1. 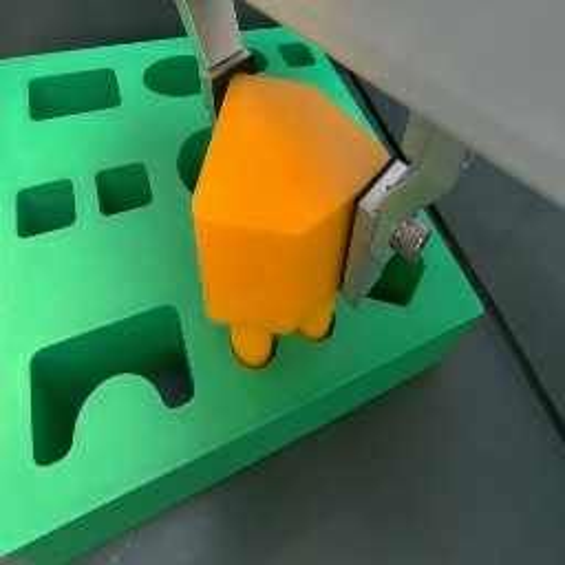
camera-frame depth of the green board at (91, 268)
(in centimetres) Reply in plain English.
The distance between the lens and the green board at (91, 268) is 16.5 centimetres.

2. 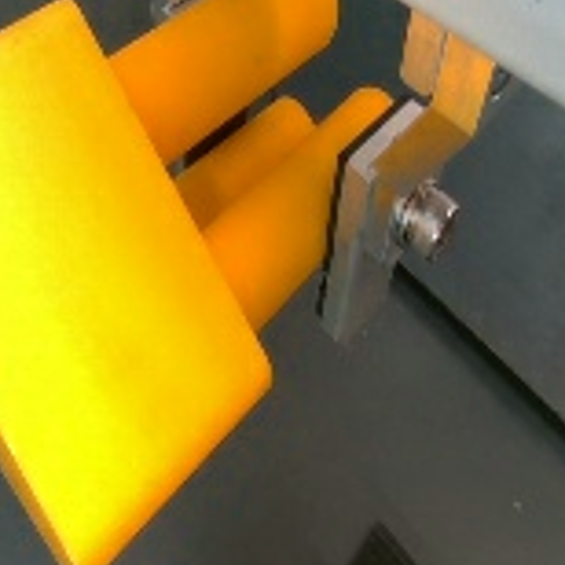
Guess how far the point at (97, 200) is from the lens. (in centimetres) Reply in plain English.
Along the camera's viewing axis, the point at (97, 200) is 9.3 centimetres out.

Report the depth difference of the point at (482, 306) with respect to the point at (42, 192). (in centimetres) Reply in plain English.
The difference in camera distance, the point at (482, 306) minus the point at (42, 192), is 25.3 centimetres.

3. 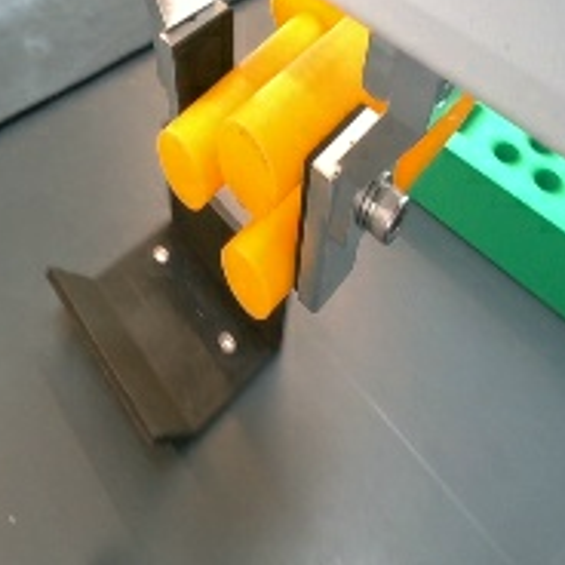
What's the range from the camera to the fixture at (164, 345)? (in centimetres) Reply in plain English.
The distance between the lens and the fixture at (164, 345) is 31.4 centimetres.

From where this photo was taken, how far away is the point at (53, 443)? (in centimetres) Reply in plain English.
The distance between the lens and the point at (53, 443) is 28.1 centimetres.

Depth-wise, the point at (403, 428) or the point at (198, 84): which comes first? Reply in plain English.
In the comparison between the point at (403, 428) and the point at (198, 84), the closer to the camera is the point at (198, 84).

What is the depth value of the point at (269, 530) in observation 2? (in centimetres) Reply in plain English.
The distance from the camera to the point at (269, 530) in observation 2 comes out to 28.8 centimetres.

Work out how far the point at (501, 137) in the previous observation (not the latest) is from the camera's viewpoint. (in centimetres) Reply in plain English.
From the lens, the point at (501, 137) in the previous observation (not the latest) is about 34.5 centimetres away.

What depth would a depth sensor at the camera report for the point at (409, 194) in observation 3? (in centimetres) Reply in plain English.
In camera coordinates, the point at (409, 194) in observation 3 has a depth of 41.3 centimetres.

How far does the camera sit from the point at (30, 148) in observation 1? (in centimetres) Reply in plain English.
Relative to the camera, the point at (30, 148) in observation 1 sits at a depth of 19.4 centimetres.

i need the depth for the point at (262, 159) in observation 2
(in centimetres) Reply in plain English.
Along the camera's viewing axis, the point at (262, 159) in observation 2 is 14.2 centimetres out.

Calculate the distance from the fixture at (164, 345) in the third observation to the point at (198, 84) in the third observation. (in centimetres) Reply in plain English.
The distance separating the fixture at (164, 345) in the third observation and the point at (198, 84) in the third observation is roughly 18.9 centimetres.

